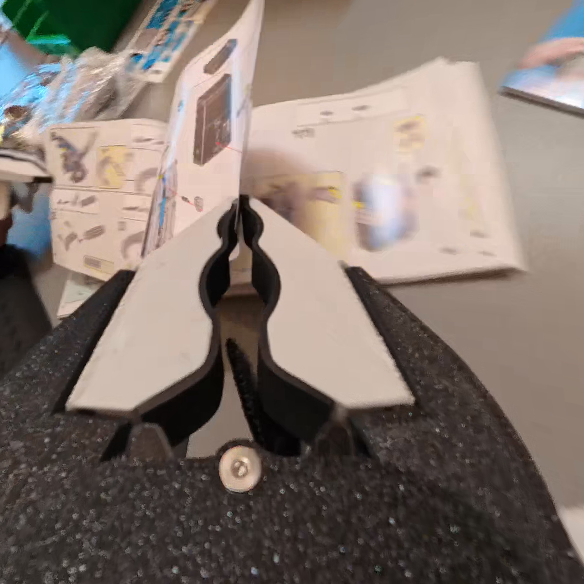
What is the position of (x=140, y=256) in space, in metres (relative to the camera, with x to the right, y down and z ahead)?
(-0.115, -0.028, 0.259)

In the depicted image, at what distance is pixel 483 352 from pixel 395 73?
0.17 meters

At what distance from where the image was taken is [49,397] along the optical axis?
2.50 inches

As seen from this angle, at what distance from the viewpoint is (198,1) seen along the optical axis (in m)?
0.36

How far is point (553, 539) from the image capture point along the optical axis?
5.9cm

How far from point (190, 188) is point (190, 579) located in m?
0.15

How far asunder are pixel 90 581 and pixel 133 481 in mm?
11

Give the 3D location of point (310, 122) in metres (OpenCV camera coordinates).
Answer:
(0.012, -0.119, 0.241)

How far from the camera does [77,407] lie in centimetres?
6.3

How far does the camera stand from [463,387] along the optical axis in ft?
0.24

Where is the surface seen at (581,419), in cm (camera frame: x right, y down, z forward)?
(10.3, 4.3, 15.7)

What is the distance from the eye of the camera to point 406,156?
20.9 cm

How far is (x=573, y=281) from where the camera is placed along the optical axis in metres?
0.17

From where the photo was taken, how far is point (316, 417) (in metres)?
0.07

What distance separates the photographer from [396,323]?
0.278ft
